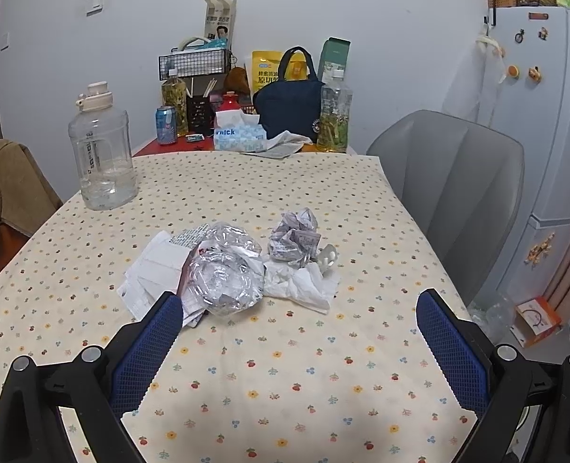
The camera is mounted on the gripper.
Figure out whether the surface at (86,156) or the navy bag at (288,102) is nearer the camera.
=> The surface at (86,156) is in front.
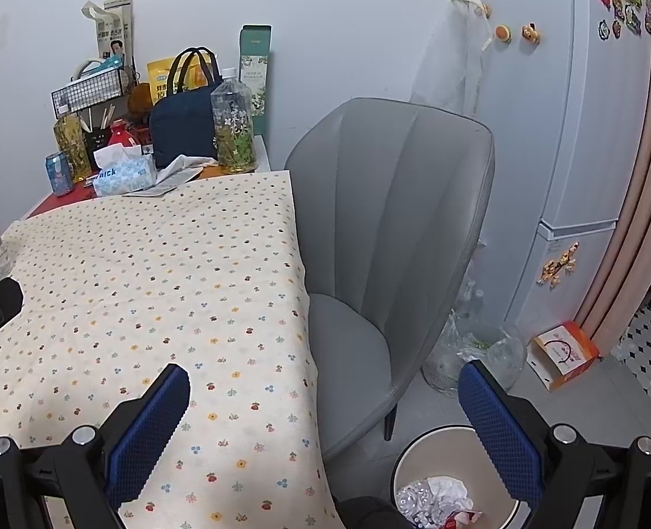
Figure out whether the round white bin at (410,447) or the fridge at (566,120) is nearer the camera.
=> The round white bin is in front.
